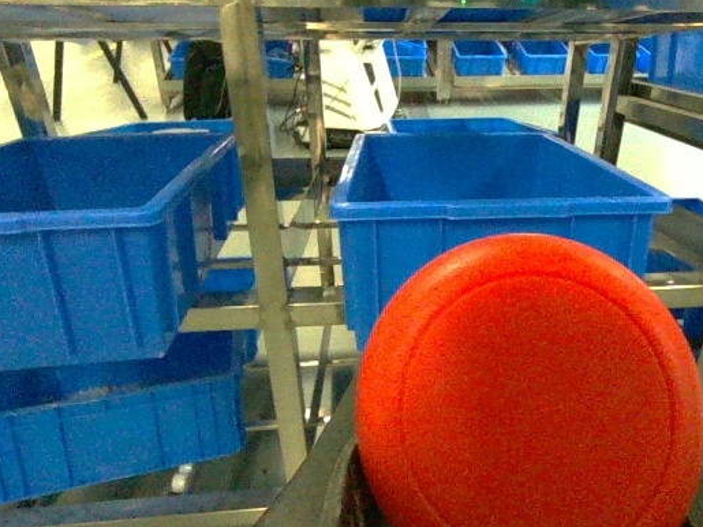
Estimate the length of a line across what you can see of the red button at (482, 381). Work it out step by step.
Physical size ≈ 4.2 cm
Edge pixels: (358, 381), (700, 381)
Size in pixels = 700 - 358 = 342 px
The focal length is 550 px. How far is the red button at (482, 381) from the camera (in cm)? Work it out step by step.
Distance from the camera = focal length * physical size / size in pixels = 550 * 4.2 / 342 = 6.8 cm
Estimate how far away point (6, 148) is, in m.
0.873
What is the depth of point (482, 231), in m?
0.571
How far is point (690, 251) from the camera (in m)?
0.974
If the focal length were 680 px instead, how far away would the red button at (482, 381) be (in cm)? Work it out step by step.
Distance from the camera = focal length * physical size / size in pixels = 680 * 4.2 / 342 = 8.4 cm
